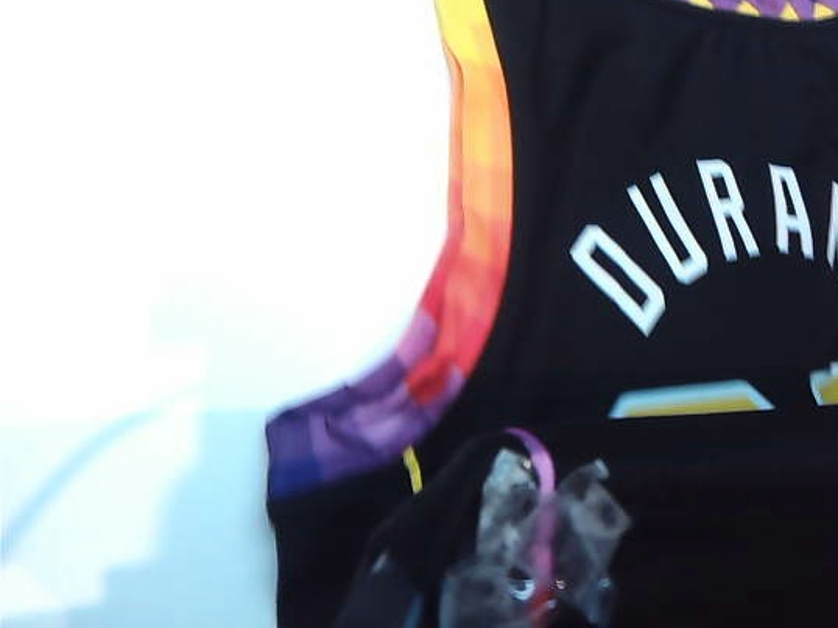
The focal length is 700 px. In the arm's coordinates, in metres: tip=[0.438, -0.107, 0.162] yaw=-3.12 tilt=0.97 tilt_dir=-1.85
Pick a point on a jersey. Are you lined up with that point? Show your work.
Jersey: pixel (728, 237)
Going straight down, the gripper lands at: (297, 544)
Offset right in the picture ≈ 0.162 m
Offset up in the picture ≈ 0.127 m
Picture right, in the arm's axes = (cos(yaw), sin(yaw)) = (cos(-3.12), sin(-3.12)) = (-1.000, -0.022)
Picture up, in the arm's axes = (-sin(yaw), cos(yaw)) = (0.022, -1.000)
Move = offset right × picture right + offset up × picture up = 0.162 × (-1.000, -0.022) + 0.127 × (0.022, -1.000) = (-0.159, -0.131) m
New position = tip + move = (0.438, -0.107) + (-0.159, -0.131) = (0.279, -0.238) m
Length of the move = √((-0.159)² + (-0.131)²) = 0.206 m
Lined up (within 0.02 m)? 0.206 ≥ 0.02, so no
